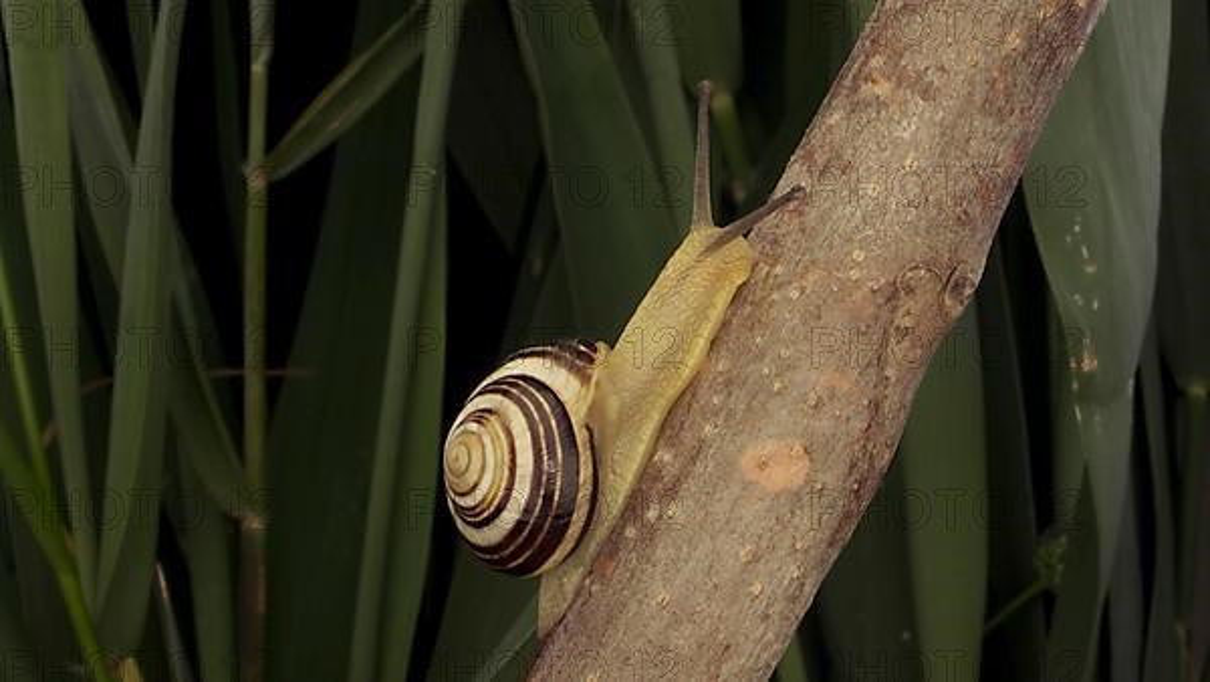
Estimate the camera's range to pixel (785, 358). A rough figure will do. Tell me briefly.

About 0.18 m from the camera.

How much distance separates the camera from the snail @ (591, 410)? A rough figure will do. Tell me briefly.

Somewhere near 0.20 m.

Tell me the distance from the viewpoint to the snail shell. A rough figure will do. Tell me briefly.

Around 0.20 m.

